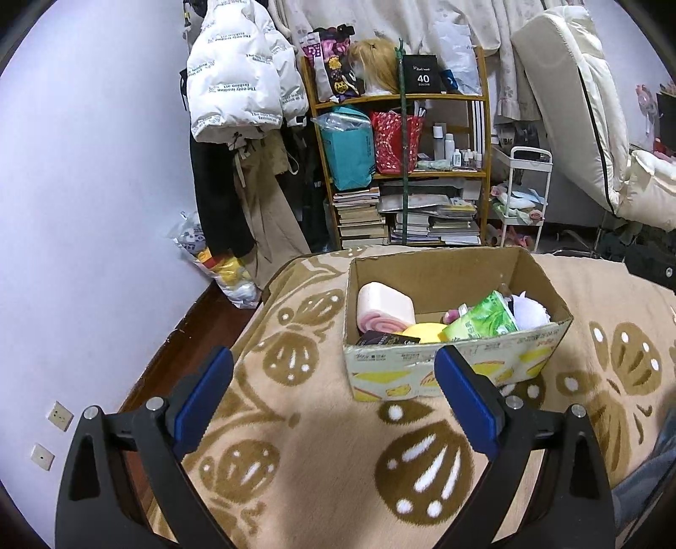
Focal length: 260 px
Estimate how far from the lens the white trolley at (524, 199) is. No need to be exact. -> Approximately 79 cm.
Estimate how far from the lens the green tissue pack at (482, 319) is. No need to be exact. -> Approximately 22 cm.
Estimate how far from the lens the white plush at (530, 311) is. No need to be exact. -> Approximately 22 cm.
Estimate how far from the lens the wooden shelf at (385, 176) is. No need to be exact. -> Approximately 98 cm.
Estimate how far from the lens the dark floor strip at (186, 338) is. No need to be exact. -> Approximately 101 cm.
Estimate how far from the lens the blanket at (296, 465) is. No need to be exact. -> Approximately 23 cm.
